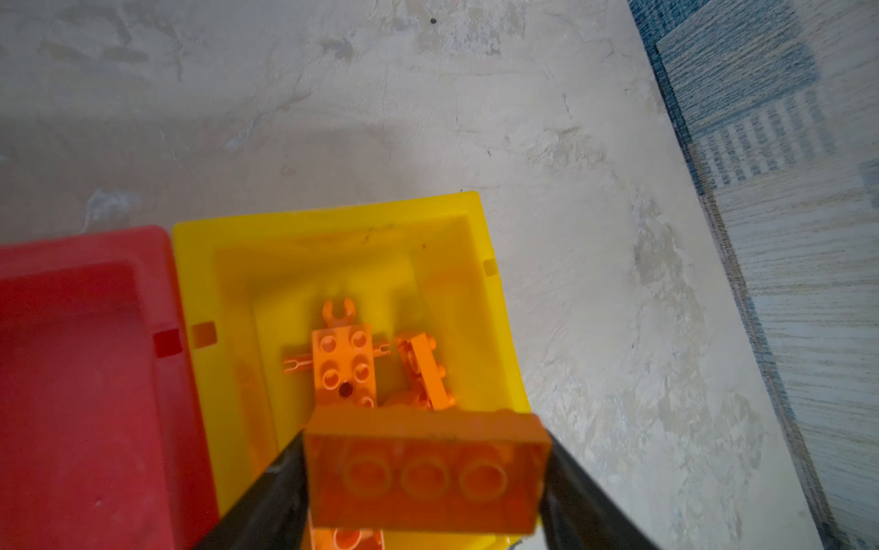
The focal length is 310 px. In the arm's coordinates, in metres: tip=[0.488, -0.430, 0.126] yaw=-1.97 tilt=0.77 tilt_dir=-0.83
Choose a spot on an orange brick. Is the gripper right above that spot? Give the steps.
Orange brick: at (422, 480)
Going straight down, the gripper lands at: (420, 443)
Offset right in the image ≈ -0.006 m
Offset up in the image ≈ -0.003 m
Image right, in the arm's axes = (cos(yaw), sin(yaw)) = (cos(-1.97), sin(-1.97)) = (-0.389, -0.921)
Image up, in the arm's axes = (-sin(yaw), cos(yaw)) = (0.921, -0.389)
Move = offset right * image right + offset up * image up = -0.006 * (-0.389, -0.921) + (-0.003) * (0.921, -0.389) = (0.000, 0.007) m
Target = tip + move = (0.488, -0.430) + (0.000, 0.007) = (0.488, -0.423) m
Length of the move = sqrt(0.000^2 + 0.007^2) = 0.007 m
Lined up (within 0.02 m)? 0.007 < 0.02, so yes
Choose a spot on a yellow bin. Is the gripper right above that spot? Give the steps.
Yellow bin: at (328, 222)
Going straight down, the gripper lands at: (420, 443)
Offset right in the image ≈ -0.029 m
Offset up in the image ≈ 0.069 m
Image right, in the arm's axes = (cos(yaw), sin(yaw)) = (cos(-1.97), sin(-1.97)) = (-0.389, -0.921)
Image up, in the arm's axes = (-sin(yaw), cos(yaw)) = (0.921, -0.389)
Move = offset right * image right + offset up * image up = -0.029 * (-0.389, -0.921) + 0.069 * (0.921, -0.389) = (0.075, 0.000) m
Target = tip + move = (0.488, -0.430) + (0.075, 0.000) = (0.563, -0.430) m
Length of the move = sqrt(0.075^2 + 0.000^2) = 0.075 m
Lined up (within 0.02 m)? 0.075 >= 0.02, so no
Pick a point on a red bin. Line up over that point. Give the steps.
Red bin: at (85, 247)
Going straight down, the gripper lands at: (420, 443)
Offset right in the image ≈ -0.096 m
Offset up in the image ≈ 0.054 m
Image right, in the arm's axes = (cos(yaw), sin(yaw)) = (cos(-1.97), sin(-1.97)) = (-0.389, -0.921)
Image up, in the arm's axes = (-sin(yaw), cos(yaw)) = (0.921, -0.389)
Move = offset right * image right + offset up * image up = -0.096 * (-0.389, -0.921) + 0.054 * (0.921, -0.389) = (0.087, 0.067) m
Target = tip + move = (0.488, -0.430) + (0.087, 0.067) = (0.575, -0.363) m
Length of the move = sqrt(0.087^2 + 0.067^2) = 0.110 m
Lined up to begin with (within 0.02 m)? 0.110 >= 0.02, so no
